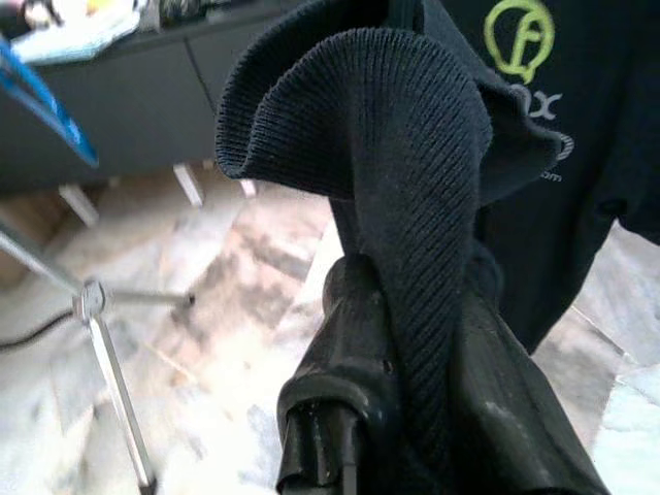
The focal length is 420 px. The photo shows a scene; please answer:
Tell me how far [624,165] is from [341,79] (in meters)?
0.436

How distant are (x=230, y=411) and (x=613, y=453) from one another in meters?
0.698

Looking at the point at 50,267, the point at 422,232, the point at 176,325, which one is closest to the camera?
the point at 422,232

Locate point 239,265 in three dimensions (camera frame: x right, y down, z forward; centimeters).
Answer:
(-25.5, 6.4, 117.8)

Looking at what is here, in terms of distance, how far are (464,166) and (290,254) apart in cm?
111.8

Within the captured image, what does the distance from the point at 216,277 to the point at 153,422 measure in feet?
1.329

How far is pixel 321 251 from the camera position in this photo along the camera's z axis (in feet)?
3.797

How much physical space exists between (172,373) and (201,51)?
76.1cm

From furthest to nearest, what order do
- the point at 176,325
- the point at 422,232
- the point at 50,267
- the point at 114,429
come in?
the point at 176,325
the point at 114,429
the point at 50,267
the point at 422,232

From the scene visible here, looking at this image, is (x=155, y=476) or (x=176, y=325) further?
(x=176, y=325)

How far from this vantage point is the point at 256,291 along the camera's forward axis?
1093 mm

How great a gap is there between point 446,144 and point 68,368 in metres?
1.220

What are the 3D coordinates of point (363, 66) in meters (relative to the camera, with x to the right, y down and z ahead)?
(0.005, -0.029, 0.068)

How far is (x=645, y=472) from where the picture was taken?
655 millimetres

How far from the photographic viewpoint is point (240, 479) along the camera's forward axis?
763 mm

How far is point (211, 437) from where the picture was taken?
2.725ft

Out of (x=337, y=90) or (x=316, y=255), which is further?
(x=316, y=255)

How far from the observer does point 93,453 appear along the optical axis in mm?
854

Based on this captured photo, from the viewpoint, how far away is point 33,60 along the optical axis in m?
0.993

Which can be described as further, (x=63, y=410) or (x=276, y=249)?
(x=276, y=249)

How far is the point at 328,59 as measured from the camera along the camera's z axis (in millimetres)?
71

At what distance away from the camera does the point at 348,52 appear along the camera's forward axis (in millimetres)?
68

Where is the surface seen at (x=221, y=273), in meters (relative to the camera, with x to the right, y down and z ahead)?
(-0.306, 0.087, 1.169)
